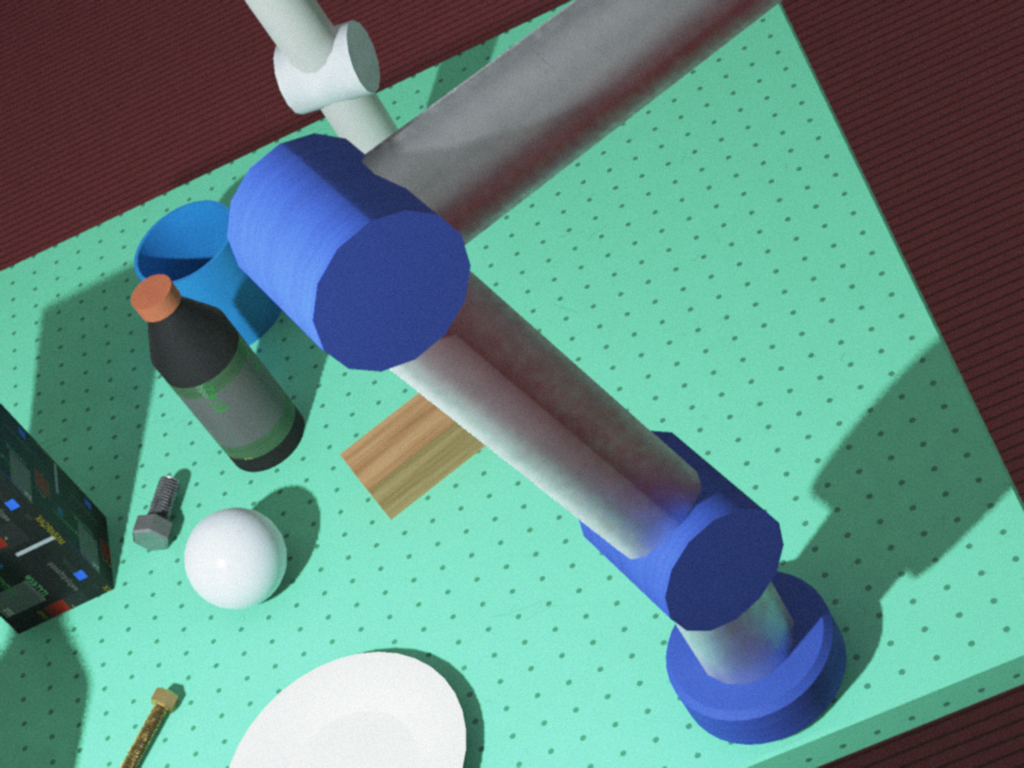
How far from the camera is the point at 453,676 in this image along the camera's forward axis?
130.8cm

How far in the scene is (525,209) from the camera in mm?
1551

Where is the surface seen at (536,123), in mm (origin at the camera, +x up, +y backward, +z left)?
(113, -923, -11)

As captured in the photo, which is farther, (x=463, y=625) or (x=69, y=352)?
(x=69, y=352)

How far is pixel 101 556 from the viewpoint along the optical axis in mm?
1480

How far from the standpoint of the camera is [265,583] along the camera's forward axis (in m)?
1.379

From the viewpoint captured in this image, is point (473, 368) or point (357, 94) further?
point (357, 94)

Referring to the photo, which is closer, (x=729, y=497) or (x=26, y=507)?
(x=729, y=497)

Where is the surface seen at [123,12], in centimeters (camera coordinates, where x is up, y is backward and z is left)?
(54.9, -314.9, 57.4)

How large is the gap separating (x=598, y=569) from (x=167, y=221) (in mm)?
472

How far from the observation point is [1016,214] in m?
2.201

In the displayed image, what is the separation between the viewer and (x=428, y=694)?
4.235 ft

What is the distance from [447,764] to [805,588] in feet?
0.774

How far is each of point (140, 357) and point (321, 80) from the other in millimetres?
283

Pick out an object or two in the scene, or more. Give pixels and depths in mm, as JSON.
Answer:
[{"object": "bolt", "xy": [150, 725], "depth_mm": 1368}]

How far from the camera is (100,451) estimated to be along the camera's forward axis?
1573 millimetres

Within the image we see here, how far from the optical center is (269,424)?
1466 millimetres

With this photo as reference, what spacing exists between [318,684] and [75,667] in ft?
0.684
